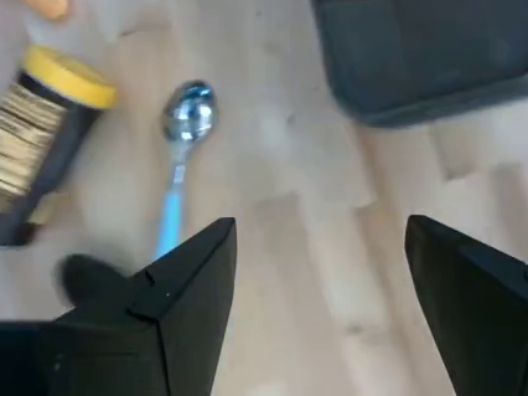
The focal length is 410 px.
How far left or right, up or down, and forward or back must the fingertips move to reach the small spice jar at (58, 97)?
13.1 cm left / 1.8 cm up / 11.2 cm forward
